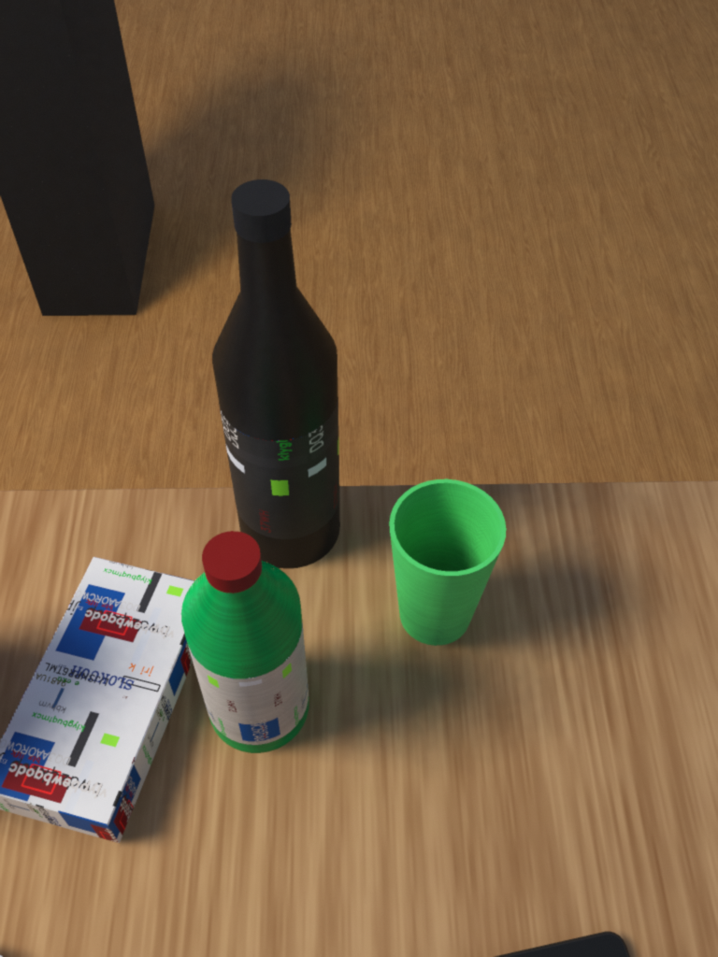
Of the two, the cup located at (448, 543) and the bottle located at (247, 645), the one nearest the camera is the bottle.
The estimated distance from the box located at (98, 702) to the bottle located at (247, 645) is 14.8 centimeters.
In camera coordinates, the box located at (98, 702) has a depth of 60.7 centimeters.
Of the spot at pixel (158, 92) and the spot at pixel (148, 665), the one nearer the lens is the spot at pixel (148, 665).
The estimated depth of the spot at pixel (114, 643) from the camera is 63.2 centimeters.
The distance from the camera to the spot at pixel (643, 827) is 59.8 centimeters.
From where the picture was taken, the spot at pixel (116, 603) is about 65.0 centimeters away.
